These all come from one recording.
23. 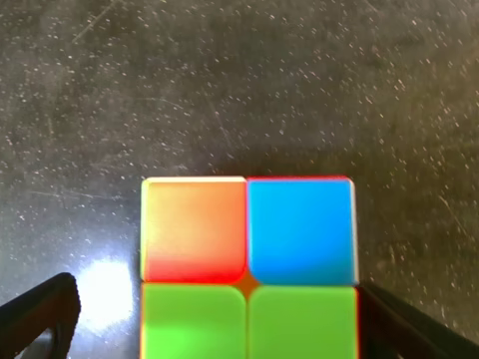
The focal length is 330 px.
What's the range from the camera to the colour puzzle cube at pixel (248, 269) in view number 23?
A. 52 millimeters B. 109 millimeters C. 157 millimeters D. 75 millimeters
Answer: D.
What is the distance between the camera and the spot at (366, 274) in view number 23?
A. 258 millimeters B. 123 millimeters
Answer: B.
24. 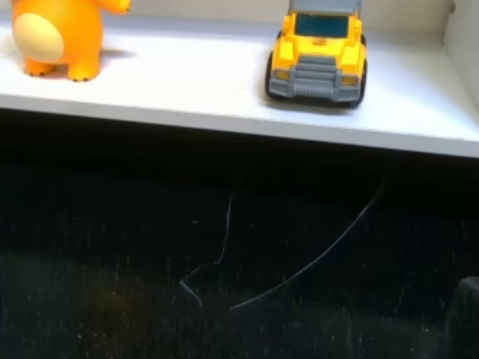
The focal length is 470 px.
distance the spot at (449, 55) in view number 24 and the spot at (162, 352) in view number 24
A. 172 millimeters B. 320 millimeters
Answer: B.
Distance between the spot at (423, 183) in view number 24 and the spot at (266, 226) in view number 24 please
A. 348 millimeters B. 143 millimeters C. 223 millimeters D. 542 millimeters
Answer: B.
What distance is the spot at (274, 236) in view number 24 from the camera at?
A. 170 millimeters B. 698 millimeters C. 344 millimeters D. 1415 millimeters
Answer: C.
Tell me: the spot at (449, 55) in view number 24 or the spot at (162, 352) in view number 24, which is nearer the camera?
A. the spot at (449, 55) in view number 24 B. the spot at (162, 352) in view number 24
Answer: B.
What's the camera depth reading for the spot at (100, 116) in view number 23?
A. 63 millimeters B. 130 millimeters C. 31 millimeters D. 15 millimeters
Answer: B.
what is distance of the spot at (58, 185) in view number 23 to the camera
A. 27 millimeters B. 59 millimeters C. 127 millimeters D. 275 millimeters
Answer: C.
